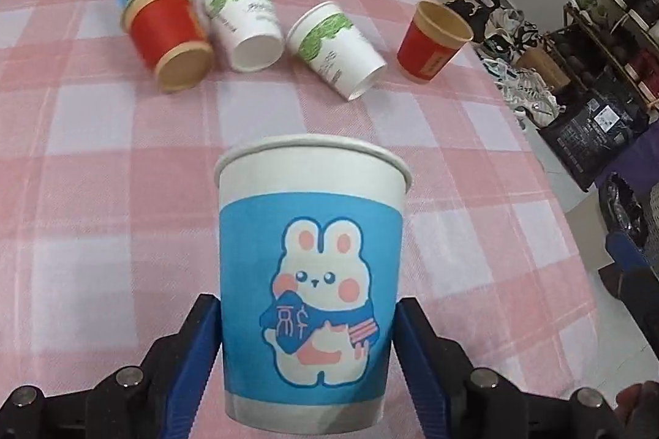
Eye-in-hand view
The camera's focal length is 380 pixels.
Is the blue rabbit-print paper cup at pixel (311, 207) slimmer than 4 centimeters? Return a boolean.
False
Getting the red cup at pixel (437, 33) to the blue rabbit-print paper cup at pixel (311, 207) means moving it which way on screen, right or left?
Left.
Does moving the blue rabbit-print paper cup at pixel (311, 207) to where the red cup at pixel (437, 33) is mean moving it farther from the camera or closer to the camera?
Farther.
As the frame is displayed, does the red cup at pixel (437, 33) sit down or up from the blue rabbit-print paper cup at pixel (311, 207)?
Up.
